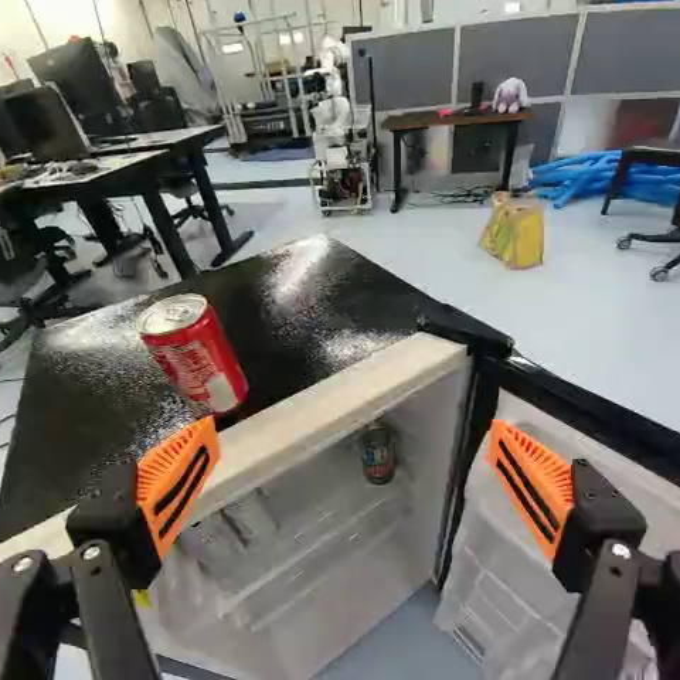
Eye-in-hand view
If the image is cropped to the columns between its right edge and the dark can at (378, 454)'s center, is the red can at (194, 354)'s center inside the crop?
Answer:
no
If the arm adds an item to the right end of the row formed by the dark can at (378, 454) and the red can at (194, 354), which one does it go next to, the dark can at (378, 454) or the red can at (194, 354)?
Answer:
the dark can
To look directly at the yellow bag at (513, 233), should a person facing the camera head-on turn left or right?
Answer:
left
